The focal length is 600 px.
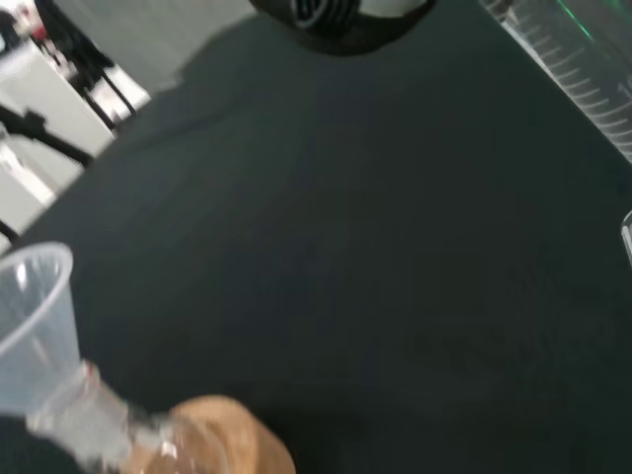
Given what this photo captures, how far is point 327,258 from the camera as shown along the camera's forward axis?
34.9 centimetres

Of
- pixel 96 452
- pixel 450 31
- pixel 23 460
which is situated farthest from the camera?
pixel 450 31

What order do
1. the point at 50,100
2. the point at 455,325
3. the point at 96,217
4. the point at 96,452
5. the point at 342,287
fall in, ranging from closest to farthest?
1. the point at 96,452
2. the point at 455,325
3. the point at 342,287
4. the point at 96,217
5. the point at 50,100

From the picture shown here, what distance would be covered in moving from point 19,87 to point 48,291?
232.3cm

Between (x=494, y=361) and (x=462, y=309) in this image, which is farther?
(x=462, y=309)

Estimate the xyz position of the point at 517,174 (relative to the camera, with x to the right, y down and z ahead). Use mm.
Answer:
(104, -33, 316)

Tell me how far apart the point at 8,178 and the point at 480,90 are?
206.7cm

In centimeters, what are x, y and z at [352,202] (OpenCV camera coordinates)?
(2.1, -2.2, 37.9)

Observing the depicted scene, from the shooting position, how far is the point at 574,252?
0.259 metres

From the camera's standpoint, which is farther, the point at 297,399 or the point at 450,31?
the point at 450,31

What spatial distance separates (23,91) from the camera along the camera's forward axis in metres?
2.232

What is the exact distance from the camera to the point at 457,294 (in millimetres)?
276

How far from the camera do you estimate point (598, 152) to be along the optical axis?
0.974 ft

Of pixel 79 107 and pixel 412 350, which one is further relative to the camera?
pixel 79 107

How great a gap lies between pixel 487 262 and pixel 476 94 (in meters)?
0.160

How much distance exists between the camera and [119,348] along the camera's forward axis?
394 millimetres

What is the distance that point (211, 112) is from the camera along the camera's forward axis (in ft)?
2.192

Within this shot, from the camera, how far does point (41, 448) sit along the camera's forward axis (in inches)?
14.10

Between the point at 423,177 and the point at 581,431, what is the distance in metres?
0.188

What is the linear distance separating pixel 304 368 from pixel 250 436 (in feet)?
0.210

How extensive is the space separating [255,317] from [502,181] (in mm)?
154

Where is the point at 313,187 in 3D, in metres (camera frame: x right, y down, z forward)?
(-0.004, -0.036, 0.420)

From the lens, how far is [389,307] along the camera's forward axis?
292mm
